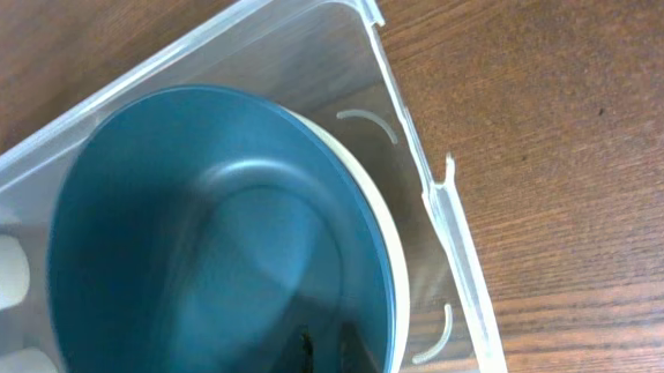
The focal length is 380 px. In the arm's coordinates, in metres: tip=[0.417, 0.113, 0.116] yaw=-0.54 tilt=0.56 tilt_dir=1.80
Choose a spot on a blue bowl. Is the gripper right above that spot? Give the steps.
Blue bowl: at (177, 261)
Spot straight below the gripper: (404, 261)
Error right in the image: about -0.108 m
Error up in the image: about 0.002 m
Image right, in the arm's axes = (cos(yaw), sin(yaw)) = (cos(-0.54), sin(-0.54)) = (0.858, -0.514)
Image up, in the arm's axes = (-sin(yaw), cos(yaw)) = (0.514, 0.858)
Move = error right * image right + error up * image up = -0.108 * (0.858, -0.514) + 0.002 * (0.514, 0.858) = (-0.092, 0.057) m
New position = tip + move = (0.417, 0.113) + (-0.092, 0.057) = (0.325, 0.170) m
Distance to move = sqrt((-0.092)^2 + 0.057^2) = 0.108 m
Lined up (within 0.02 m)? 0.108 >= 0.02, so no
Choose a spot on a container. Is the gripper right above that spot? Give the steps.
Container: at (292, 51)
Spot straight below the gripper: (404, 261)
Error right in the image: about -0.069 m
Error up in the image: about 0.124 m
Image right, in the arm's axes = (cos(yaw), sin(yaw)) = (cos(-0.54), sin(-0.54)) = (0.858, -0.514)
Image up, in the arm's axes = (-sin(yaw), cos(yaw)) = (0.514, 0.858)
Move = error right * image right + error up * image up = -0.069 * (0.858, -0.514) + 0.124 * (0.514, 0.858) = (0.005, 0.142) m
New position = tip + move = (0.417, 0.113) + (0.005, 0.142) = (0.422, 0.255) m
Distance to move = sqrt(0.005^2 + 0.142^2) = 0.142 m
Lined up (within 0.02 m)? 0.142 >= 0.02, so no
